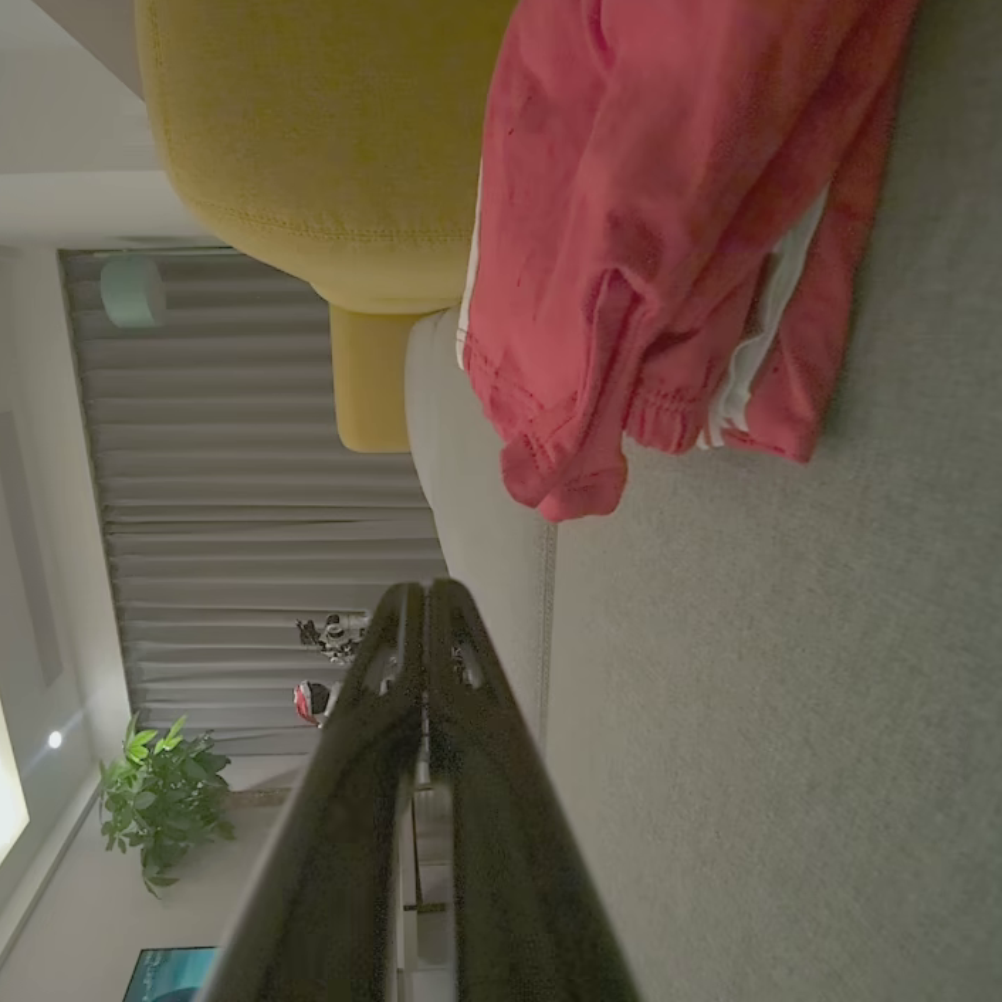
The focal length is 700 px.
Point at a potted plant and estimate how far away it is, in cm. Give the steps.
Pixel: (165, 796)
Edge pixels: (123, 748), (202, 845)
Span in the image = √((202 − 123)² + (845 − 748)²) = 125 px
Actual span ≈ 66.0 cm
Distance = focal length × actual span / span in the image = 700 × 66.0 / 125 = 369.6 cm
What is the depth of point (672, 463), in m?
0.259
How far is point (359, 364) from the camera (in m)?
2.917
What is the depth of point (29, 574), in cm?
363.5
